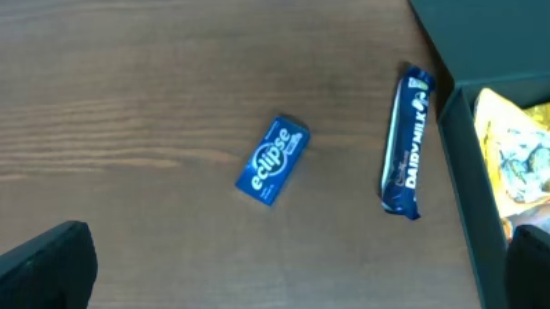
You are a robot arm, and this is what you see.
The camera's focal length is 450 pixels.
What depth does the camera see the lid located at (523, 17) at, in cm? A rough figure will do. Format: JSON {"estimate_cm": 44}
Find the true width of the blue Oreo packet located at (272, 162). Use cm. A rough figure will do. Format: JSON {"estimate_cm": 4}
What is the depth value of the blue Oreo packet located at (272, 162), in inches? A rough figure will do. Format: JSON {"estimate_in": 16}
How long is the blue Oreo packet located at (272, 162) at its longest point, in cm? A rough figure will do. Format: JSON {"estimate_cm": 8}
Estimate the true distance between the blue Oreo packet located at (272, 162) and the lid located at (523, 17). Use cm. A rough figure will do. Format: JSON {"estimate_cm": 28}
